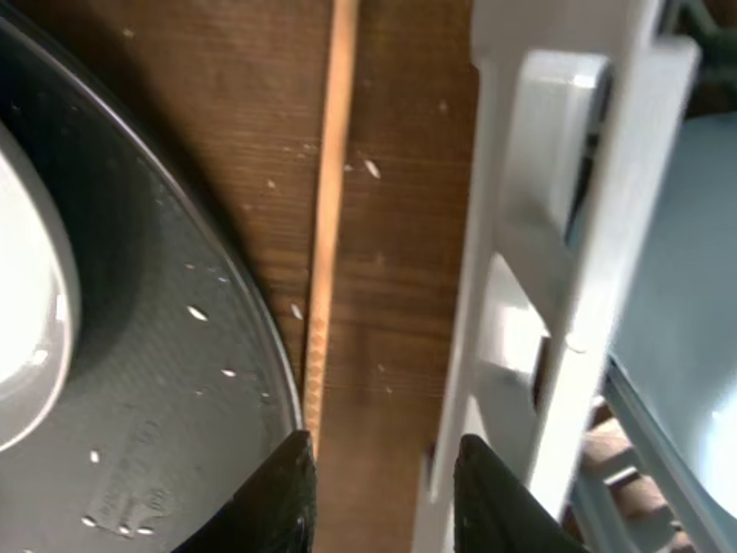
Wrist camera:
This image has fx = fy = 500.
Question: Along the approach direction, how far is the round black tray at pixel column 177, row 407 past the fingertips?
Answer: 9.5cm

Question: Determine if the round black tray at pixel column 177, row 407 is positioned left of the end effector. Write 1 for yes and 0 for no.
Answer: 1

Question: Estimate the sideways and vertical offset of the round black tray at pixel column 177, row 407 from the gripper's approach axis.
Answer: 8.5cm to the left, 6.7cm down

